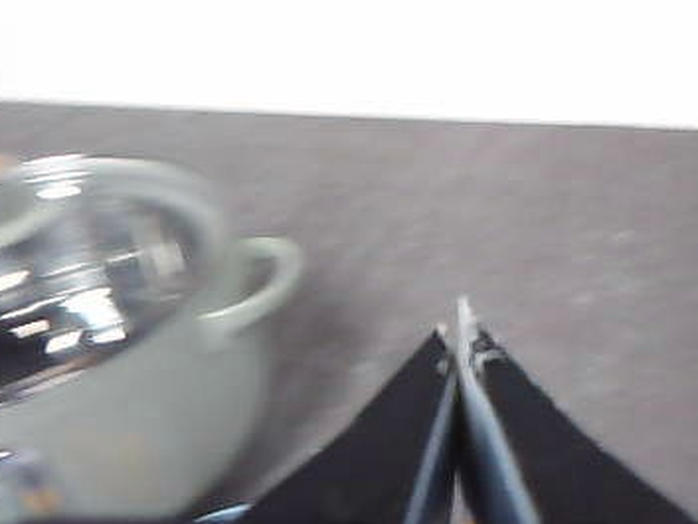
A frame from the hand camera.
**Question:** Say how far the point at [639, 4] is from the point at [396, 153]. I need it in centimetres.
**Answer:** 26.1 cm.

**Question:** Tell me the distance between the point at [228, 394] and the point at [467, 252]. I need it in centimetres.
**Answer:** 25.9 cm.

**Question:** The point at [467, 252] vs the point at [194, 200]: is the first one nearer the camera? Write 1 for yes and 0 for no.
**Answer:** 0

